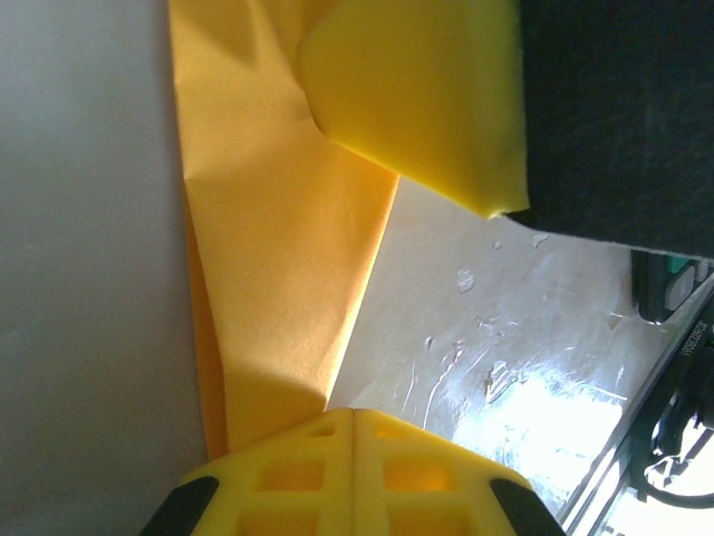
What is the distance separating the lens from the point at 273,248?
2.97 inches

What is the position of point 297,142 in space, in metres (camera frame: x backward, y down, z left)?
(-0.075, -0.022, 0.009)

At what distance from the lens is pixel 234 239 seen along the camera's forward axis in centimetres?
7.1

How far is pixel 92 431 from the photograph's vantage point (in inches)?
2.51

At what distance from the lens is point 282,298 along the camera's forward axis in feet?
0.257

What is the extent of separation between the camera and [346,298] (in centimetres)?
8.8

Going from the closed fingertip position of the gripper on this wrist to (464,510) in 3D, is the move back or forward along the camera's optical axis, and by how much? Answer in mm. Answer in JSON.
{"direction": "back", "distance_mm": 36}

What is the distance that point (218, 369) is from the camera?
74mm

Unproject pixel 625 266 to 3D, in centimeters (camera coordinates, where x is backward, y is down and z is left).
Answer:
(-19.8, -0.2, -12.5)

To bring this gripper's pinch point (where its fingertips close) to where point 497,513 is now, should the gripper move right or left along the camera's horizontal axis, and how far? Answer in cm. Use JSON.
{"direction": "right", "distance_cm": 1.8}

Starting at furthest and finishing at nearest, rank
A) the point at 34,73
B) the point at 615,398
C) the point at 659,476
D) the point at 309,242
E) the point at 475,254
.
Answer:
1. the point at 659,476
2. the point at 615,398
3. the point at 475,254
4. the point at 309,242
5. the point at 34,73

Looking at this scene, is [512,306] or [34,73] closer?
[34,73]

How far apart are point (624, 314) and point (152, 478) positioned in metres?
0.214

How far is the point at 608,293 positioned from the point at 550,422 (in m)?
0.063

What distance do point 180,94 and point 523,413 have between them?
0.490ft

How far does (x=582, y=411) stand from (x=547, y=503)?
0.043 m

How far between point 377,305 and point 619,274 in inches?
5.93

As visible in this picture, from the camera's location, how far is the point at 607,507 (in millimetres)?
251

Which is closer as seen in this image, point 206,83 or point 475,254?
point 206,83

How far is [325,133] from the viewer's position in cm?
7.5

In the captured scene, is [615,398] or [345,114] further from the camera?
[615,398]

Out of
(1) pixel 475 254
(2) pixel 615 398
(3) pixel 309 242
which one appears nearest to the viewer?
(3) pixel 309 242

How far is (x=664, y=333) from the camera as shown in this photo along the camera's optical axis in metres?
0.265

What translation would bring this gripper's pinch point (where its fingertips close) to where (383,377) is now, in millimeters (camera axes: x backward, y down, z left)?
(-10, -9, -7)

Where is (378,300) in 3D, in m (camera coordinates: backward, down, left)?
(-0.098, 0.006, -0.006)

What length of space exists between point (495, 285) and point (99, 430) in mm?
104

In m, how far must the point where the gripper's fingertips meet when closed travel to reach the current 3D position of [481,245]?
0.061
